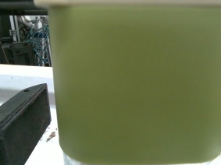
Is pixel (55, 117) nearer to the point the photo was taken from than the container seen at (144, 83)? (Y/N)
N.
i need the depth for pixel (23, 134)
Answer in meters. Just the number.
0.068
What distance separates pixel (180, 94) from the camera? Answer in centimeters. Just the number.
4.0
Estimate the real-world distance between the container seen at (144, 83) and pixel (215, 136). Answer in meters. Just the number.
0.025
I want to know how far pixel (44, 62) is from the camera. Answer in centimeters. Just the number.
224.9
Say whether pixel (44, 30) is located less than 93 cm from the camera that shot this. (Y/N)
N.
